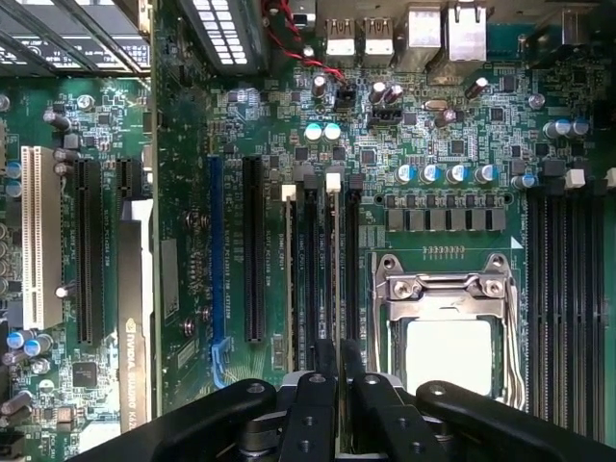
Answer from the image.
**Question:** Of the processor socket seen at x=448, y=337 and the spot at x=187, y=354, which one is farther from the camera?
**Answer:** processor socket seen at x=448, y=337

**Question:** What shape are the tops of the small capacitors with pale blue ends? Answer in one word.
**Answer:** Round

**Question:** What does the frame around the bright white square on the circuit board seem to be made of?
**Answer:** It seems to be made of shiny metal.

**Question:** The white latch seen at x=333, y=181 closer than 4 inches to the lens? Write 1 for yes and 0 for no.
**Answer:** 0

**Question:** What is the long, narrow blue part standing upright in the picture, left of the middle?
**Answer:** An expansion card slot

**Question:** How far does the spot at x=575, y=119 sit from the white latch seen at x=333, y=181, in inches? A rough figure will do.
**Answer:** 5

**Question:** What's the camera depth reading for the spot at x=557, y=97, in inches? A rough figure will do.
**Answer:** 8

